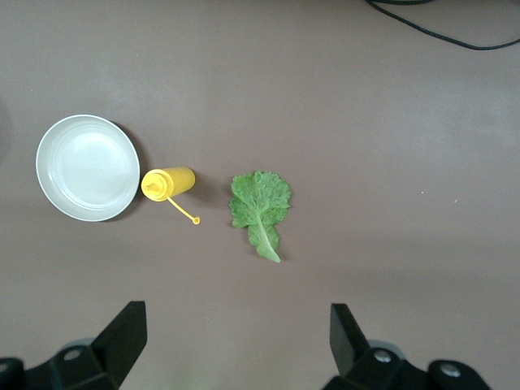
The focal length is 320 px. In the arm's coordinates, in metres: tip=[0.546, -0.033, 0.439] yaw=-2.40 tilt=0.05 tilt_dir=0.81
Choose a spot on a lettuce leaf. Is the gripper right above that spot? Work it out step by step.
Lettuce leaf: at (258, 205)
Spot straight below the gripper: (265, 201)
Error right in the image ≈ -0.012 m
Error up in the image ≈ -0.007 m
Image right, in the arm's axes = (cos(yaw), sin(yaw)) = (cos(-2.40), sin(-2.40)) = (-0.737, -0.675)
Image up, in the arm's axes = (-sin(yaw), cos(yaw)) = (0.675, -0.737)
Move = error right * image right + error up * image up = -0.012 * (-0.737, -0.675) + (-0.007) * (0.675, -0.737) = (0.004, 0.013) m
New position = tip + move = (0.546, -0.033) + (0.004, 0.013) = (0.550, -0.020) m
Distance to move = sqrt(0.004^2 + 0.013^2) = 0.014 m
Lined up (within 0.02 m)? 0.014 < 0.02, so yes
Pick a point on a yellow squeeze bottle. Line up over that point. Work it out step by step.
Yellow squeeze bottle: at (161, 184)
Spot straight below the gripper: (265, 201)
Error right in the image ≈ -0.149 m
Error up in the image ≈ 0.042 m
Image right, in the arm's axes = (cos(yaw), sin(yaw)) = (cos(-2.40), sin(-2.40)) = (-0.737, -0.675)
Image up, in the arm's axes = (-sin(yaw), cos(yaw)) = (0.675, -0.737)
Move = error right * image right + error up * image up = -0.149 * (-0.737, -0.675) + 0.042 * (0.675, -0.737) = (0.138, 0.070) m
New position = tip + move = (0.546, -0.033) + (0.138, 0.070) = (0.684, 0.037) m
Distance to move = sqrt(0.138^2 + 0.070^2) = 0.155 m
Lined up before the move (within 0.02 m)? 0.155 >= 0.02, so no
